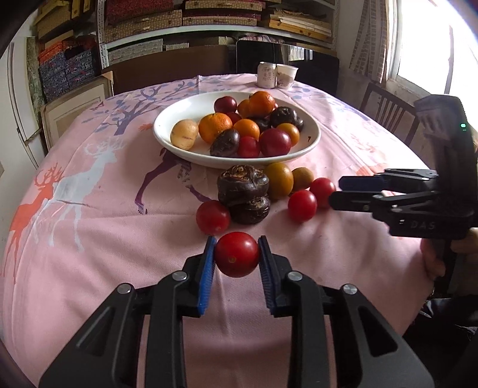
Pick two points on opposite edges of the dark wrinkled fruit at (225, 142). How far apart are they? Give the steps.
True span ~ 2.7 cm
Edges: (214, 140), (238, 145)
Span in the image = sqrt((238 - 214)**2 + (145 - 140)**2) = 25 px
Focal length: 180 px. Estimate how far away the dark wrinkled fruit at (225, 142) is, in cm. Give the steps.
Depth = focal length * true span / span in the image = 180 * 2.7 / 25 = 19.4 cm
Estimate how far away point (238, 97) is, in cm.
35.0
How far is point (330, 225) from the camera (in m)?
0.17
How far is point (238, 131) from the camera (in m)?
0.23
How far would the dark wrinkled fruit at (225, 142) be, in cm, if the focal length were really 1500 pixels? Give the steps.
Depth = focal length * true span / span in the image = 1500 * 2.7 / 25 = 162.0 cm
